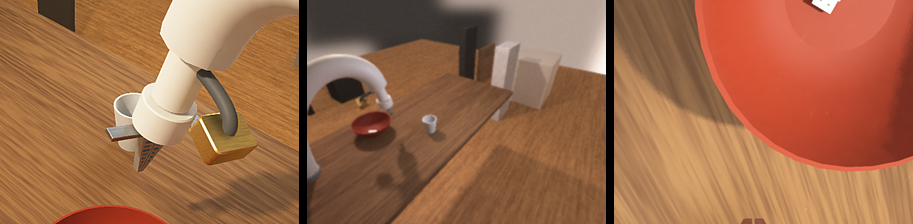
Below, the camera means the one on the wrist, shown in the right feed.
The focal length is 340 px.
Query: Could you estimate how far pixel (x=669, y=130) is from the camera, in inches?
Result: 9.3 in.
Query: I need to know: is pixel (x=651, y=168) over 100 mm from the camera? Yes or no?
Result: Yes.
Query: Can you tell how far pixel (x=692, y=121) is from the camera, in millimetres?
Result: 236 mm.
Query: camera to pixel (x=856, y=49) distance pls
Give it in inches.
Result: 9.3 in.
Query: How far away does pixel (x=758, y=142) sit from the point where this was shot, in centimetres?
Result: 25.3 cm.
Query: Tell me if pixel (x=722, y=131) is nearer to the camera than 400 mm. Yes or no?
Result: Yes.
